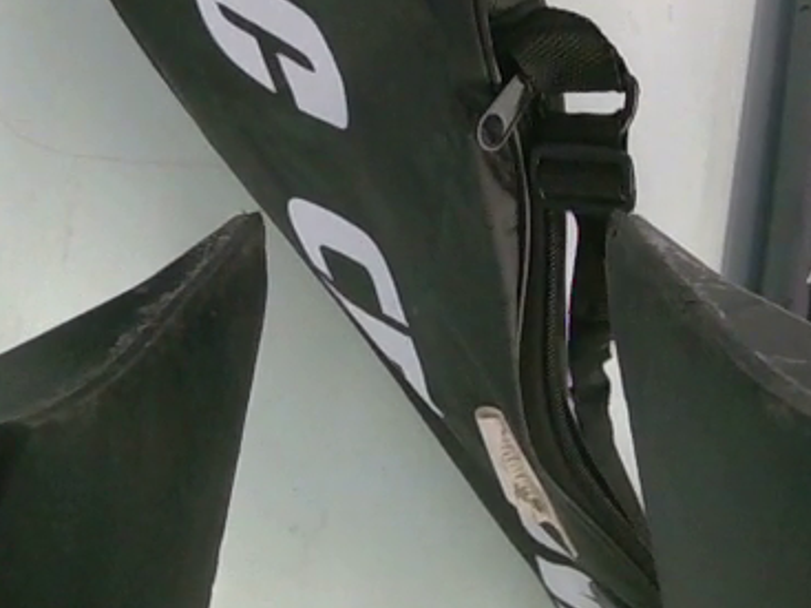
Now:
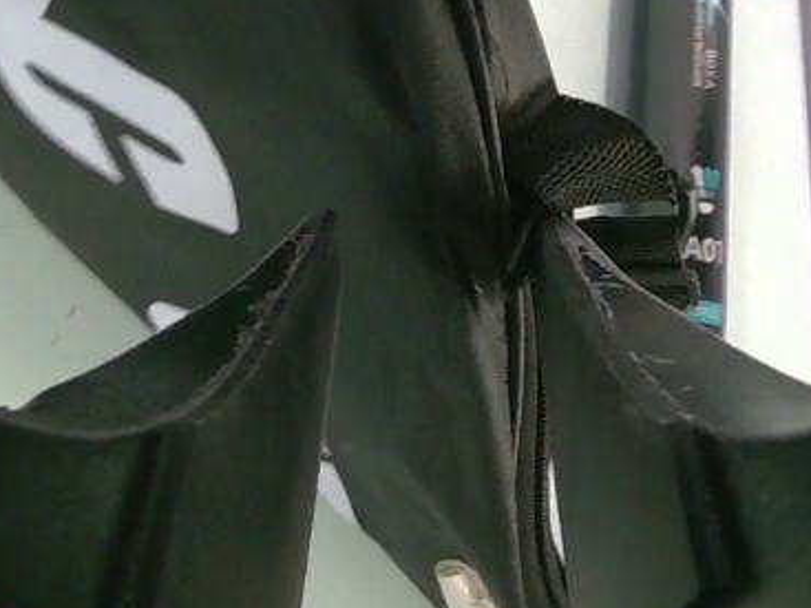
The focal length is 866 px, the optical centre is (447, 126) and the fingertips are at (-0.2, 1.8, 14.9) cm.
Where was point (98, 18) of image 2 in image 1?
out of view
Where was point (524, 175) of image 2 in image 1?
[511, 51]
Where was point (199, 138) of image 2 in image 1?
[323, 48]
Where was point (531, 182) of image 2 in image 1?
[515, 55]
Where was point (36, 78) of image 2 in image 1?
[223, 13]
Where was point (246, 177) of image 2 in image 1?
[351, 78]
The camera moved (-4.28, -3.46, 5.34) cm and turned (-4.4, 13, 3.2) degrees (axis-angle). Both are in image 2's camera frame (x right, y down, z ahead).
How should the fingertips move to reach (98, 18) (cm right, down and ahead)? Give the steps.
In image 1: out of view, so can't triangulate
Depth by eye ~ 16.6 cm
Right of the camera = (x - centre x) * depth / focal length = (98 - 447) * 16.6 / 866 = -6.7 cm
Down from the camera = (y - centre y) * depth / focal length = (18 - 126) * 16.6 / 866 = -2.1 cm
From the fingertips = (right, down, depth) - fingertips = (-6.7, -2.1, 16.6) - (-0.2, 1.8, 14.9) = (-6.5, -3.9, 1.7) cm
Between the fingers? no
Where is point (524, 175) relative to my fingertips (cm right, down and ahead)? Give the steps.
In image 1: (511, 51)
Lens distortion: small
Without the rotation = (511, 51) rotated by (4.4, -13, -3.2) degrees = (307, -16)
Disparity in x = 307 - 524 = -217 px
Pixels from centre = 307 - 447 = -140 px
Depth = (focal length * move right - pixels from centre * move ahead) / disparity = (866 * (-4.28) - (-140) * 5.34) / (-217) = (-3706.48 - (-747.6)) / (-217) = -2958.88 / (-217) = 13.6 cm
Right of the camera = (x - centre x) * depth / focal length = (524 - 447) * 13.6 / 866 = 1.2 cm
Down from the camera = (y - centre y) * depth / focal length = (175 - 126) * 13.6 / 866 = 0.8 cm
From the fingertips = (right, down, depth) - fingertips = (1.2, 0.8, 13.6) - (-0.2, 1.8, 14.9) = (1.4, -1.0, -1.3) cm
Between the fingers? maybe
